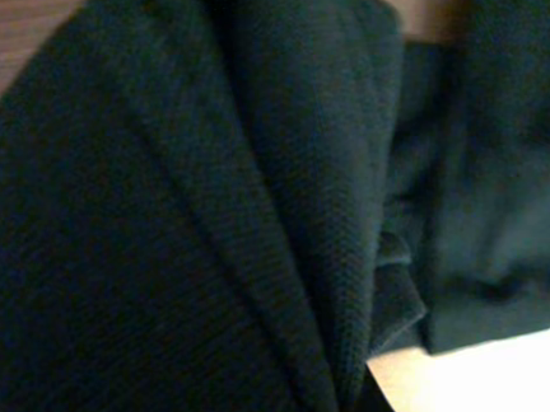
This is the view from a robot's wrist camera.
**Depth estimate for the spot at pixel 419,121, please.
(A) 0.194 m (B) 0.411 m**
A

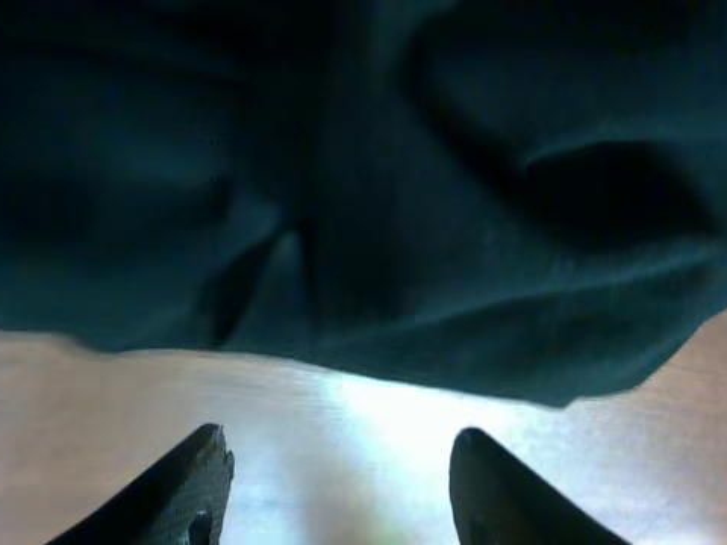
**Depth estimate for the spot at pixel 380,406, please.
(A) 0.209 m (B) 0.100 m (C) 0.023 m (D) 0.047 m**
A

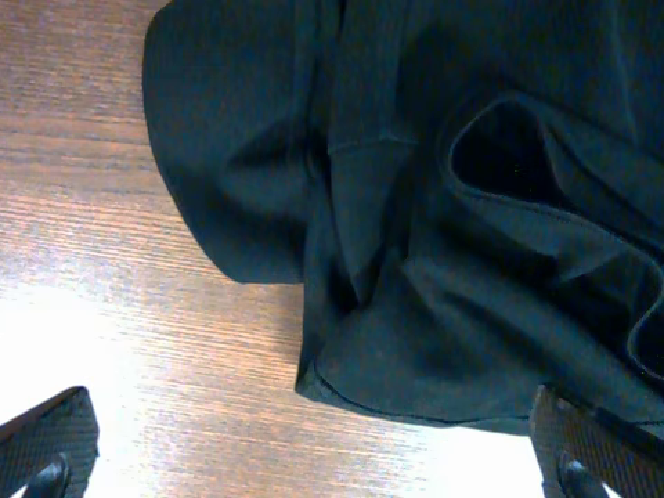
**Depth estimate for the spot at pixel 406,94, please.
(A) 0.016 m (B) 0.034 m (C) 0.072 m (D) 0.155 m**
D

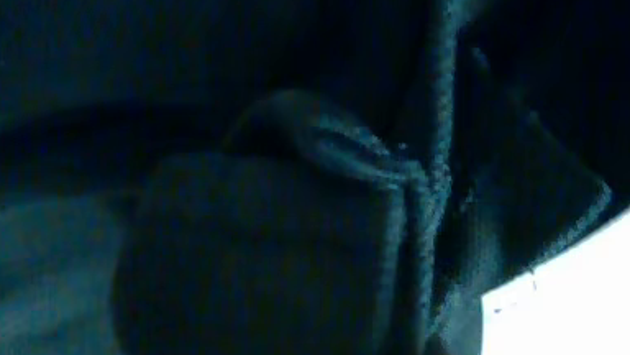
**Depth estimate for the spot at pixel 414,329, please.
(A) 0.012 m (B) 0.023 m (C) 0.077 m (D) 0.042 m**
C

